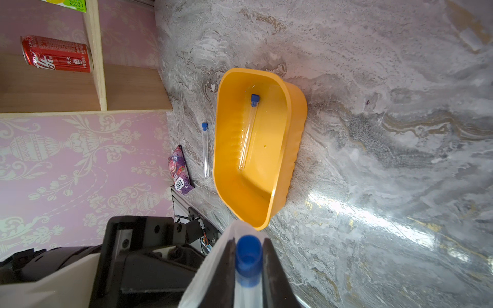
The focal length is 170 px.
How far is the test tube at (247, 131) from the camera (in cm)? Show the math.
Actual size ≈ 15.8 cm
Opposite edges: (239, 169), (255, 94)
Apparent size = sqrt((255 - 239)^2 + (169 - 94)^2) = 77 px
Depth = focal length * actual size / apparent size = 170 * 15.8 / 77 = 34.9 cm
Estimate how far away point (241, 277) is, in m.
0.081
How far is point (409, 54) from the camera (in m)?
0.174
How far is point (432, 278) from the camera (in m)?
0.189
